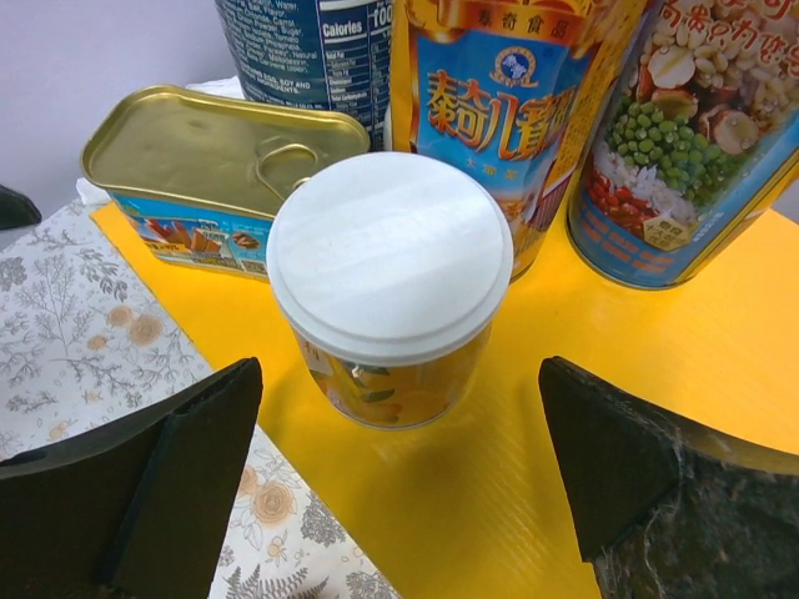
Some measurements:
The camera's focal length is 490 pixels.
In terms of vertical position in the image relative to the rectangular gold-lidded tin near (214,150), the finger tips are further down.
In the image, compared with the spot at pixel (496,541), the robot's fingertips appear higher.
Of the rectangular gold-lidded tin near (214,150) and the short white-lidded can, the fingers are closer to the short white-lidded can.
